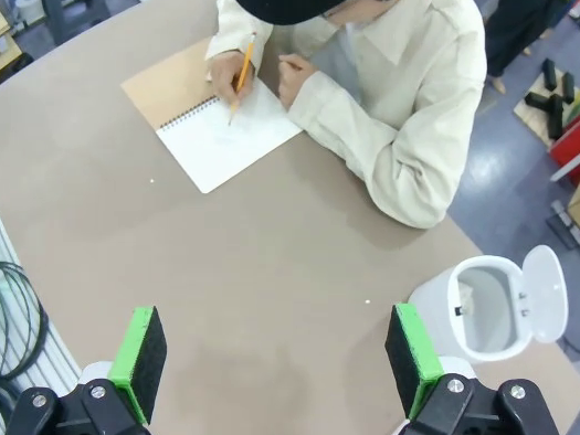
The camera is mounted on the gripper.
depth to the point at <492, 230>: 1669 millimeters
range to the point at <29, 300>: 623 millimeters
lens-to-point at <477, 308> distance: 554 millimeters
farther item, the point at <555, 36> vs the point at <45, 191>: the point at <555, 36>
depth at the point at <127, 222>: 565 millimeters
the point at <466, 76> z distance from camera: 502 millimeters
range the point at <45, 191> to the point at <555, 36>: 3379 millimeters
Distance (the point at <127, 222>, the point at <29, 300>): 290 millimeters
